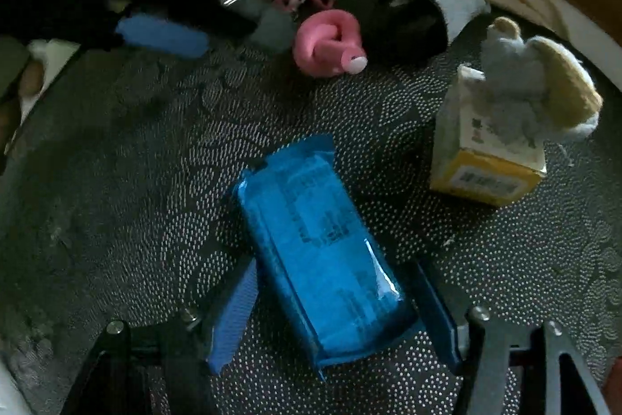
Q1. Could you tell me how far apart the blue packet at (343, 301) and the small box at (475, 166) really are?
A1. 0.076 m

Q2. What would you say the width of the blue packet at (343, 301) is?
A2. 0.045 m

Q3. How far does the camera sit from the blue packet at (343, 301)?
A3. 0.098 m

